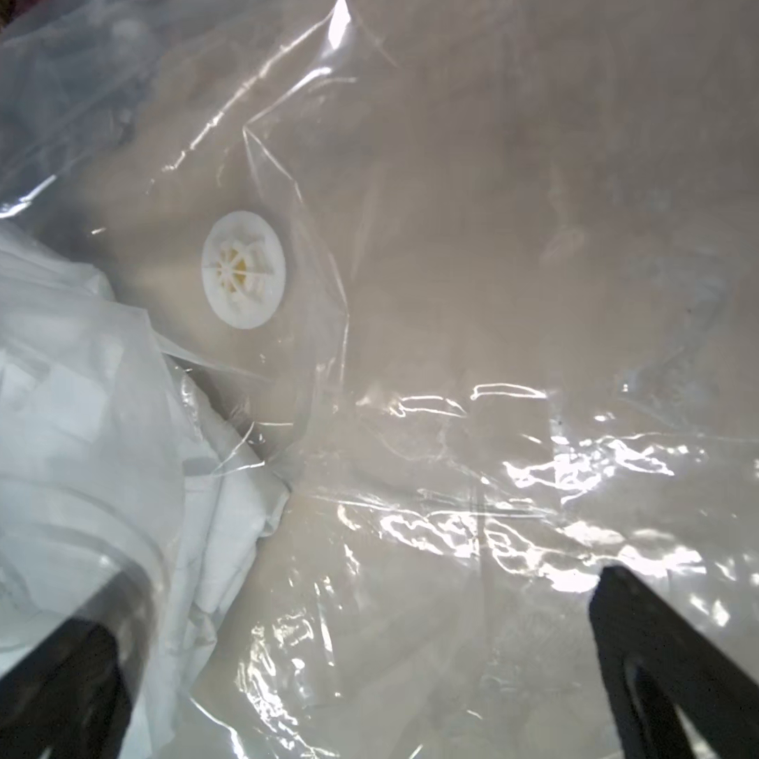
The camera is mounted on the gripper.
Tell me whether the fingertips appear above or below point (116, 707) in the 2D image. The fingertips appear above point (116, 707) in the 2D image.
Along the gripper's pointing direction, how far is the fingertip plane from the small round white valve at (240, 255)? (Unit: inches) 6.8 inches forward.
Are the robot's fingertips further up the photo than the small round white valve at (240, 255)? No.
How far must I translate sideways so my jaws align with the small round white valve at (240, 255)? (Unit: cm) 7.1 centimeters left to line up with the small round white valve at (240, 255).
